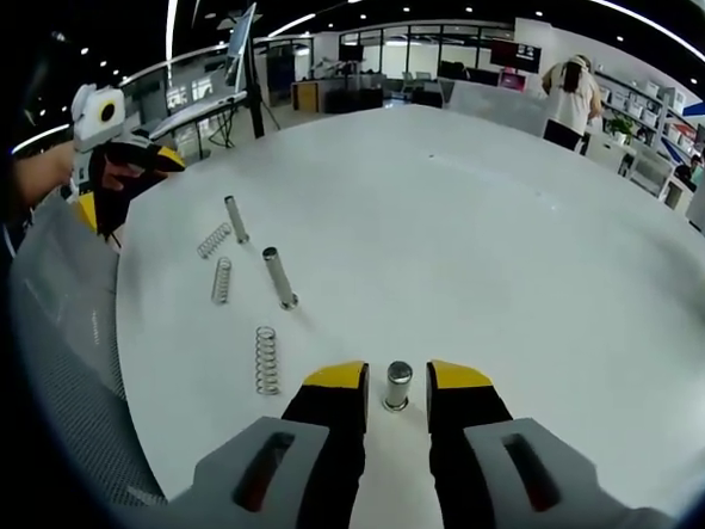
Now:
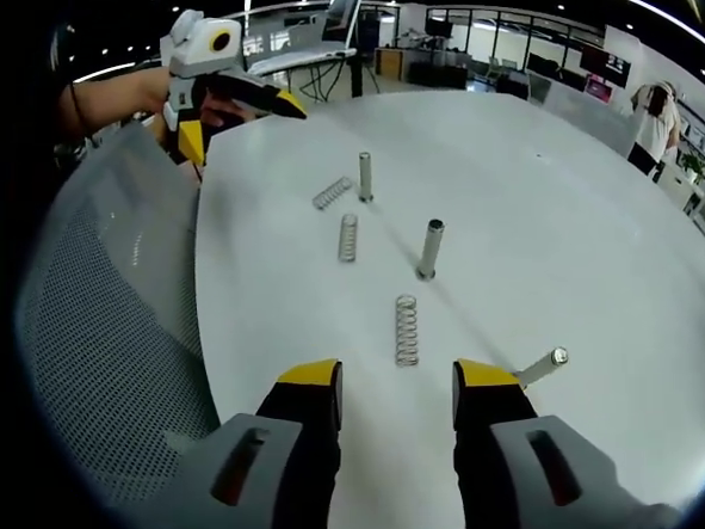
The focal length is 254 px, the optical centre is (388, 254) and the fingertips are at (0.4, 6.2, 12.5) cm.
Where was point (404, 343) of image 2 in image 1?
[263, 374]
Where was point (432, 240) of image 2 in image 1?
[273, 268]
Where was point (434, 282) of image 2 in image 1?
[298, 308]
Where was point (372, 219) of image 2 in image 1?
[247, 258]
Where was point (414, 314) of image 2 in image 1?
[274, 344]
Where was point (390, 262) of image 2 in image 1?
[259, 296]
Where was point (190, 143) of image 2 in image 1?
[86, 215]
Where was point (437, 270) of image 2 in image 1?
[300, 296]
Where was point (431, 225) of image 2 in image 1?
[265, 253]
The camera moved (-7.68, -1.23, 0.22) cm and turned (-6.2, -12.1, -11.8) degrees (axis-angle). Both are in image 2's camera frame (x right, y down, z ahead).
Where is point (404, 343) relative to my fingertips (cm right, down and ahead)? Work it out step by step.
In image 1: (263, 374)
Lens distortion: too large to triangulate
Depth ~ 17.2 cm
Right of the camera ~ 1.1 cm
Down from the camera ~ 6.4 cm
From the fingertips = (right, down, depth) - fingertips = (1.1, 6.4, 17.2) - (0.4, 6.2, 12.5) = (0.7, 0.2, 4.7) cm
If I closed now, would that point be between the fingertips? no
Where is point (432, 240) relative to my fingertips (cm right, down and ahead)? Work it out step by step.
In image 1: (273, 268)
Lens distortion: too large to triangulate
Depth ~ 17.9 cm
Right of the camera = (x - centre x) * depth / focal length = (432 - 388) * 17.9 / 254 = 3.1 cm
Down from the camera = (y - centre y) * depth / focal length = (240 - 254) * 17.9 / 254 = -1.0 cm
From the fingertips = (right, down, depth) - fingertips = (3.1, -1.0, 17.9) - (0.4, 6.2, 12.5) = (2.7, -7.2, 5.4) cm
If I closed now, would that point be between the fingertips? no
